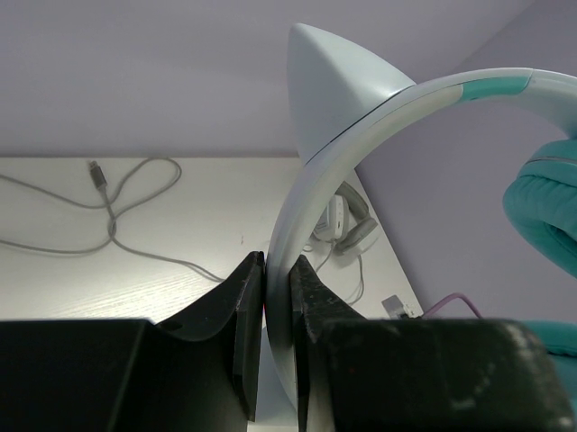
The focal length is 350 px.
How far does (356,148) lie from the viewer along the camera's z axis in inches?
4.48

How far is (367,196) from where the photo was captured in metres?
0.99

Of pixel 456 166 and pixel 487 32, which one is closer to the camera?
pixel 487 32

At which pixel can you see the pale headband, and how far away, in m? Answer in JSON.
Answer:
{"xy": [361, 121], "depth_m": 0.113}

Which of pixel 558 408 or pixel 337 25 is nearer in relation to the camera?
pixel 558 408

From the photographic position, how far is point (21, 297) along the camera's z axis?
436 millimetres

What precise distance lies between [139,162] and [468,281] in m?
0.76

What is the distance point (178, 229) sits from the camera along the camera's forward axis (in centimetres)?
60.4

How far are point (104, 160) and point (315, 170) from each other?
1.858ft

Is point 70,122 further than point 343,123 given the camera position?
Yes

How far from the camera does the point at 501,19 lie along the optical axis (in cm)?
67.7

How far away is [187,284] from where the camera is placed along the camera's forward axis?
57.1cm

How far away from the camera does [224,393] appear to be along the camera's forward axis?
0.07m

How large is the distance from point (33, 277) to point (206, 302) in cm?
48.1

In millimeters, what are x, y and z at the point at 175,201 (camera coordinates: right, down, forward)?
(-205, -35, 624)

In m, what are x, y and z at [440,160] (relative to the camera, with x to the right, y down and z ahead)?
(0.357, -0.145, 0.841)

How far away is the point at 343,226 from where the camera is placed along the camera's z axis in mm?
741

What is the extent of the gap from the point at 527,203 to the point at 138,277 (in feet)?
1.69

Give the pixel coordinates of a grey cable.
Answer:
(95,170)
